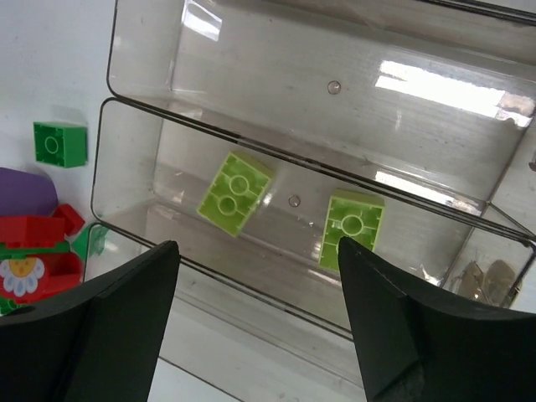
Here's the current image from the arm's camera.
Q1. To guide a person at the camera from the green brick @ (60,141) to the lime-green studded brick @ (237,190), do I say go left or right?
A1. right

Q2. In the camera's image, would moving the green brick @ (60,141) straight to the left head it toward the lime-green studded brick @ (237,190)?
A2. no

